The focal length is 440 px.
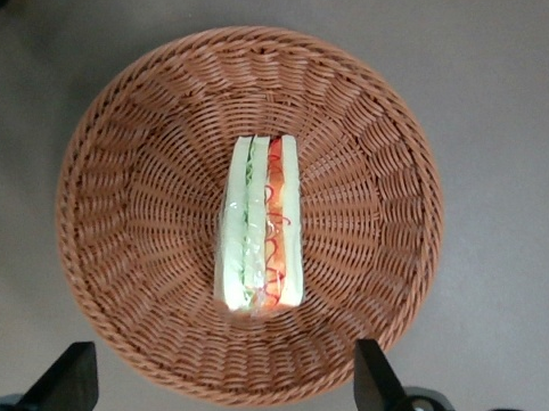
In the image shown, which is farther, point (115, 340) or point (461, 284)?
point (461, 284)

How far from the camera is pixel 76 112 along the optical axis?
380 millimetres

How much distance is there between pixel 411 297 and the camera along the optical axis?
0.337m

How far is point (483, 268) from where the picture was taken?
390 mm

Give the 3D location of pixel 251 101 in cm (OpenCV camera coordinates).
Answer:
(-1.9, -8.5, 36.0)

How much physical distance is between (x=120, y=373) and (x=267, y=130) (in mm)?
262

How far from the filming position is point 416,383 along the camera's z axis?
1.335 feet

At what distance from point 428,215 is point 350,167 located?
0.249ft

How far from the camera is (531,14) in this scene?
35.9 centimetres

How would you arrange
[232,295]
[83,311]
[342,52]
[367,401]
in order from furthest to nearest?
[83,311] > [342,52] > [232,295] > [367,401]

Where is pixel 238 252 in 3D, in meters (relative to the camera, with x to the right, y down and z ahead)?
(-0.023, 0.030, 0.285)

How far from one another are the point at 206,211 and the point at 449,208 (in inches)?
8.26

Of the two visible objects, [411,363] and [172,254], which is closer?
[172,254]

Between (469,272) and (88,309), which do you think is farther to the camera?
(469,272)

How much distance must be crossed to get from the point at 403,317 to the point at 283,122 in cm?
18.1

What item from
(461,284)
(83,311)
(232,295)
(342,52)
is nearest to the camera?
(232,295)

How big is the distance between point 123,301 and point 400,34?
1.046ft

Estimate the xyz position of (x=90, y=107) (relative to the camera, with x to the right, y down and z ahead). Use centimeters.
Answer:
(-13.3, -7.1, 32.0)

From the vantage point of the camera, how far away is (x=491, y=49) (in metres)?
0.364

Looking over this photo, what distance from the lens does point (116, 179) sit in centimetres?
36.3

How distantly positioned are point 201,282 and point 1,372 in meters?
0.215

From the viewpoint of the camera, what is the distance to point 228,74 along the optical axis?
344 mm

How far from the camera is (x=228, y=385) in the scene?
36.3 cm
